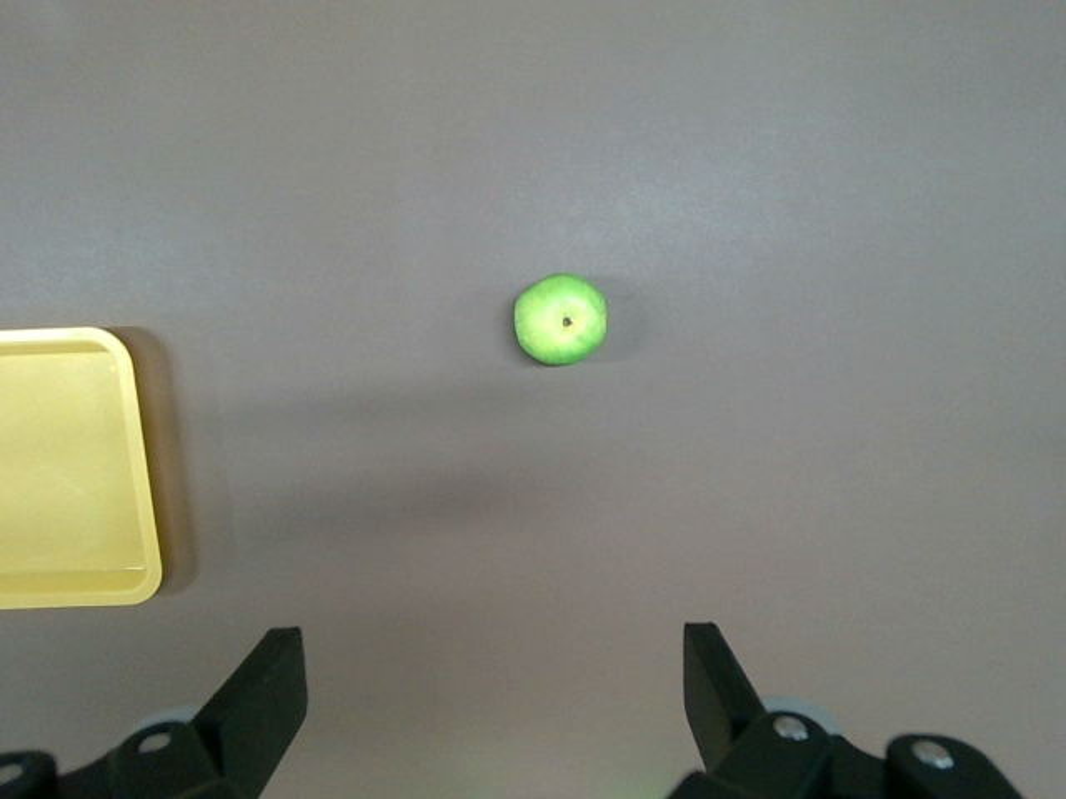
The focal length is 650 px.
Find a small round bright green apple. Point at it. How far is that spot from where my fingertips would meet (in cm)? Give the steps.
Where the fingertips would meet: at (494, 636), depth: about 16.4 cm
Small round bright green apple: at (560, 315), depth: about 51.7 cm
Forward = object depth - fingertip depth = 51.7 - 16.4 = 35.3 cm
Right of the fingertips: about 3.0 cm
Down from the fingertips: about -12.9 cm
Total distance = sqrt(forward^2 + right^2 + down^2) = sqrt(35.3^2 + 3.0^2 + (-12.9)^2) = 37.7 cm
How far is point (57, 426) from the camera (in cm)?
60.7
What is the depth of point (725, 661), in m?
0.127
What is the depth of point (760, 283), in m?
0.570
